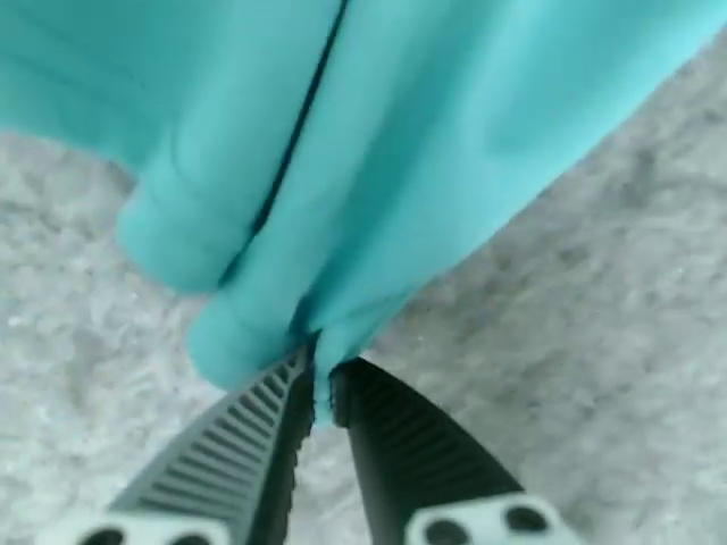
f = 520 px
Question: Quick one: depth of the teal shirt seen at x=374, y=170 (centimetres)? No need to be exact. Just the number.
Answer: 12

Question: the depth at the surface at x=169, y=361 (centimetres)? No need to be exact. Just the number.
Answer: 15

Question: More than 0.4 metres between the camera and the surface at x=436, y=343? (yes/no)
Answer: no

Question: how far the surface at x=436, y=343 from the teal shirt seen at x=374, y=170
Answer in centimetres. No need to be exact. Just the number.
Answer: 6

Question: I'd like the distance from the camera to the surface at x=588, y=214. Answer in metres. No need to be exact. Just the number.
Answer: 0.13

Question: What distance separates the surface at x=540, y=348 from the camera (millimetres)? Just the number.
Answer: 157

